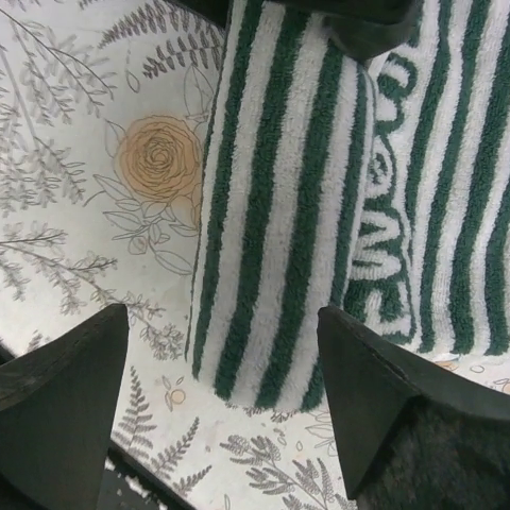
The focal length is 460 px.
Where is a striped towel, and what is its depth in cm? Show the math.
Pixel: (290, 135)
Endpoints: (204, 194), (355, 219)
Size in the image = sqrt((355 - 204)**2 + (219 - 194)**2) = 153 px
Physical size ~ 5.5 cm
Distance from the camera = focal length * physical size / size in the image = 460 * 5.5 / 153 = 16.5 cm
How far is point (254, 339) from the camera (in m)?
0.169
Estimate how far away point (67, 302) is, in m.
0.217
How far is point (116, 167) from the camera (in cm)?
21.1
